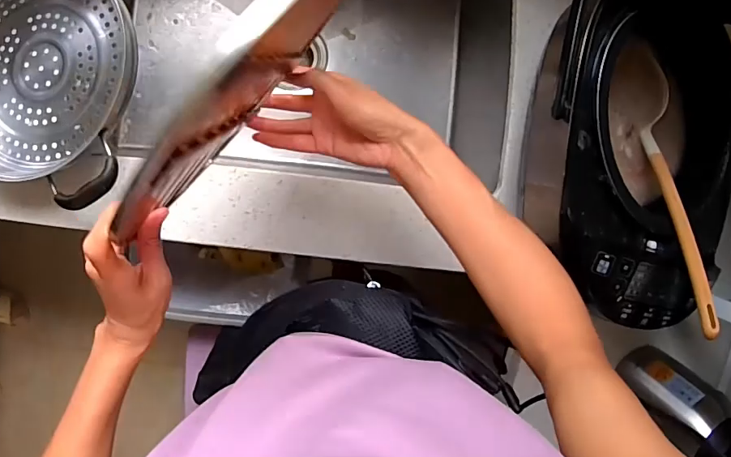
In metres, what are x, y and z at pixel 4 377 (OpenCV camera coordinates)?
(-1.196, 0.526, 1.312)

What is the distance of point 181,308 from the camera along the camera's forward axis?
2.344 feet

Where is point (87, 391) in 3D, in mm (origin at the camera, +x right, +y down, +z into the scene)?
(-216, 133, 337)

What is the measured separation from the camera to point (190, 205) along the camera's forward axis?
1.825 ft

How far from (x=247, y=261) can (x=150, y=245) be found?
54.5 centimetres

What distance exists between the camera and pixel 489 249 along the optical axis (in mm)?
400

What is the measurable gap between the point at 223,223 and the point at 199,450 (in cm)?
31.6

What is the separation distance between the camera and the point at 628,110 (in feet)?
1.692

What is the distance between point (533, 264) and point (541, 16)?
1.276 ft

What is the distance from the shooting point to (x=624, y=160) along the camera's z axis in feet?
1.731

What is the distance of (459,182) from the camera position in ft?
1.354

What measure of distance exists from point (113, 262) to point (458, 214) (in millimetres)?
270

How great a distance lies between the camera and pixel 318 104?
466 mm

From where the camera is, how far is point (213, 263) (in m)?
0.867

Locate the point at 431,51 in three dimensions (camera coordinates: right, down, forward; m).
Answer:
(0.121, -0.292, 0.796)

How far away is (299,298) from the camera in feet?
1.544
